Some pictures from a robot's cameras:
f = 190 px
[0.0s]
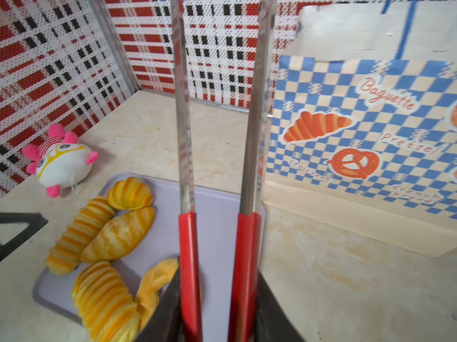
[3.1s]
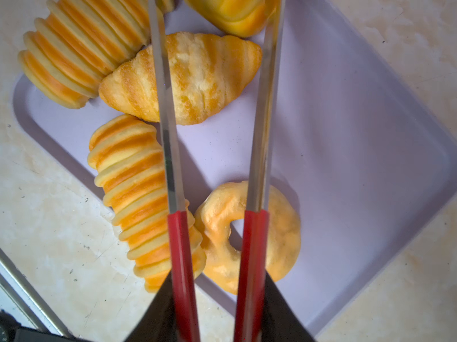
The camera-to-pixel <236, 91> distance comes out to 6 inches.
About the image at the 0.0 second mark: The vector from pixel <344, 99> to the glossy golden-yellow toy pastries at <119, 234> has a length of 15 inches.
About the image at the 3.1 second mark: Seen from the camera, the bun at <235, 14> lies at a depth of 6 inches.
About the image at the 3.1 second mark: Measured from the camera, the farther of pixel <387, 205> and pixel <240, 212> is pixel <387, 205>.
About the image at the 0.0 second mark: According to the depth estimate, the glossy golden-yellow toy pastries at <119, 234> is 13 inches from the camera.
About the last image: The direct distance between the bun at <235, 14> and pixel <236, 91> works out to 2 inches.
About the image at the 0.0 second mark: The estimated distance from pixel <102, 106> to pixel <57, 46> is 8 inches.
